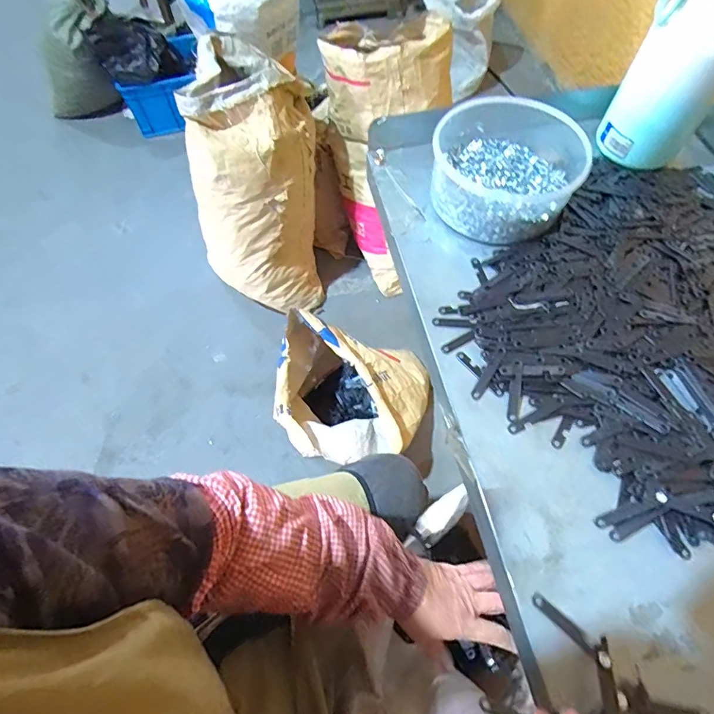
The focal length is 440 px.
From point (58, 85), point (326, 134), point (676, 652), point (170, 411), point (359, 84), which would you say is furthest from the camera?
point (58, 85)

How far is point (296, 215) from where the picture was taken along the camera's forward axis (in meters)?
1.249

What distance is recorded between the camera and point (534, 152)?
501mm

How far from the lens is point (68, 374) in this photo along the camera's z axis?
1623mm

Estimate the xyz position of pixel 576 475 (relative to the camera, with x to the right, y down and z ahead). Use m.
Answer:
(0.170, 0.091, 0.337)

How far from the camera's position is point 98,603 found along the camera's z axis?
0.222 m

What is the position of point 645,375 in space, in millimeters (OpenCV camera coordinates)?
(238, 16, 361)

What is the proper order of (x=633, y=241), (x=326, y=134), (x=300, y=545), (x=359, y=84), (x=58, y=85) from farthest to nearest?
(x=58, y=85) > (x=326, y=134) > (x=359, y=84) > (x=633, y=241) > (x=300, y=545)

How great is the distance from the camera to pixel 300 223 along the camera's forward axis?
4.198 feet

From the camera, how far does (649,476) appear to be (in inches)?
12.87

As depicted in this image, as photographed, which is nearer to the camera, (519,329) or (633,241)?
(519,329)

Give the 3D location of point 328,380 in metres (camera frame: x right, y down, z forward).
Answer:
(-0.083, 0.069, 1.280)

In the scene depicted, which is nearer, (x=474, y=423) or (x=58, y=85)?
(x=474, y=423)

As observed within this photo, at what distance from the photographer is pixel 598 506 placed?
32.6 cm

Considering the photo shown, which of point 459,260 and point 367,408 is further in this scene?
point 367,408

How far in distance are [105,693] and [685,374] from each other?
43.2cm

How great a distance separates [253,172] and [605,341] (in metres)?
0.936

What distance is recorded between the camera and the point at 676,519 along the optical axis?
0.320 meters

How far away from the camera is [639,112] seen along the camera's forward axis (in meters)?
0.464

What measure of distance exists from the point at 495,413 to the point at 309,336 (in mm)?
812

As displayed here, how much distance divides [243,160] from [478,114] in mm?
735

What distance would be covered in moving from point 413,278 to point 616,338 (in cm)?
18.8

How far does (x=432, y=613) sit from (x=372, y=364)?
0.719 metres
